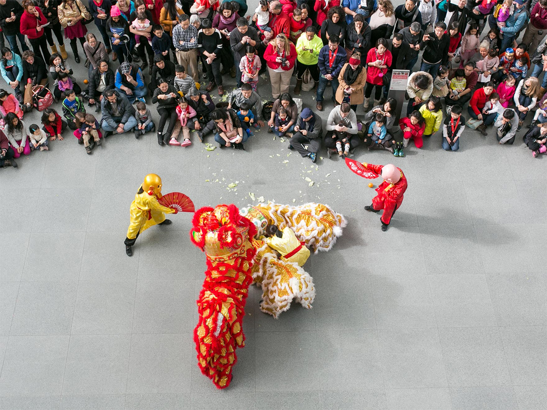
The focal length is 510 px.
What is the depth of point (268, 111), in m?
7.980
